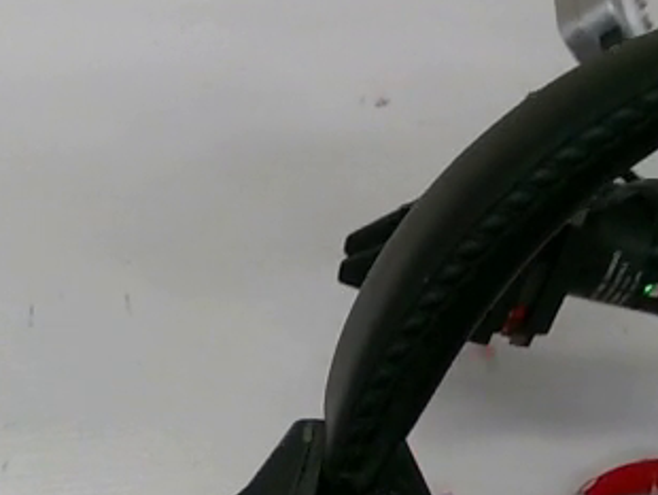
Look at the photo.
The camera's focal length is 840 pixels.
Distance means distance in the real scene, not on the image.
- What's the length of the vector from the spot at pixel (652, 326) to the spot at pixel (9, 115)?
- 51.6 cm
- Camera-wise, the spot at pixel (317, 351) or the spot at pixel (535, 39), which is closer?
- The spot at pixel (317, 351)
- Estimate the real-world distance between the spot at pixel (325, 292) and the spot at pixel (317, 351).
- 4.7 cm
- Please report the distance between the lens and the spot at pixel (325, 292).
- 61.7 cm
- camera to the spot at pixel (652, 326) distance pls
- 64.3 cm
